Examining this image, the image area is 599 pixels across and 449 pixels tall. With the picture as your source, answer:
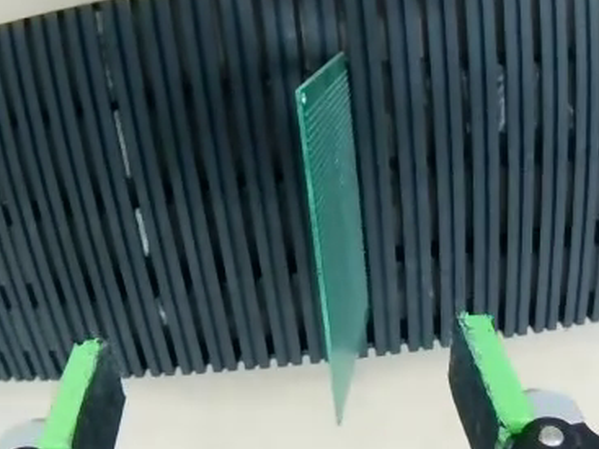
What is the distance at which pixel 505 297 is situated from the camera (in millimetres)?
271

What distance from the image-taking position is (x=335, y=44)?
221mm

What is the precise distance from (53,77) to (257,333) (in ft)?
0.484

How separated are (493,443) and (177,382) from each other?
23.6 cm

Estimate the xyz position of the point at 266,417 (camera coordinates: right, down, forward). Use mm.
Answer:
(-19, 108, 320)

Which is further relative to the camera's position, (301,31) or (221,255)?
(221,255)

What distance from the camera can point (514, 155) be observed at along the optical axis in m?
0.239

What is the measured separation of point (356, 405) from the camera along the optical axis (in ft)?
1.044

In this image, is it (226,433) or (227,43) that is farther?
(226,433)

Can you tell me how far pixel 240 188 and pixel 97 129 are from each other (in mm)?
66

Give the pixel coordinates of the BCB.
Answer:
(332, 224)

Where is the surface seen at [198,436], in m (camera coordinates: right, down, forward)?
(-0.059, 0.124, 0.328)

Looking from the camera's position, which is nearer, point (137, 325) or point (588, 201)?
point (588, 201)

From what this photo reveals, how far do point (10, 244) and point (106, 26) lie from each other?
0.372 feet

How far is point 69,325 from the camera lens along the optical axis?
0.278 meters

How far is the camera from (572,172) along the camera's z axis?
24.5cm

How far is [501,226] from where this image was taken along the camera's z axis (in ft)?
0.841

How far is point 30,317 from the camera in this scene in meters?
0.273
